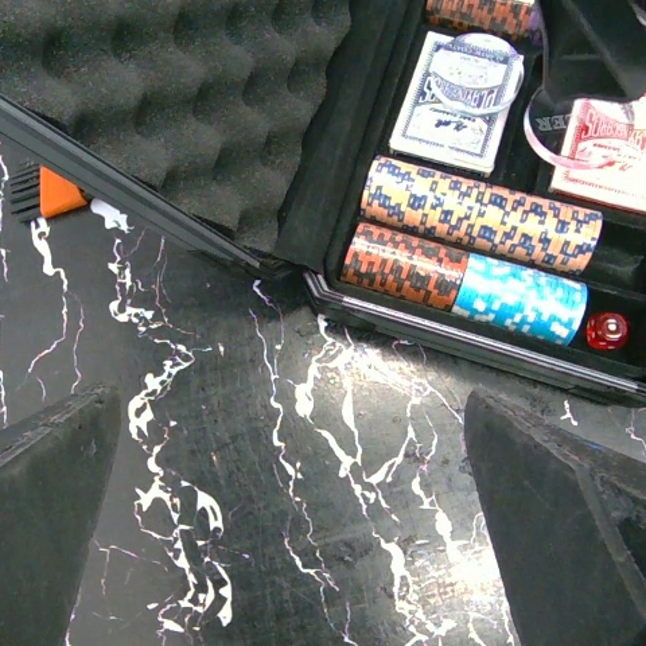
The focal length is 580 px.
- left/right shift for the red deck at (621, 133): 0.20 m right
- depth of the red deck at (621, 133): 0.35 m
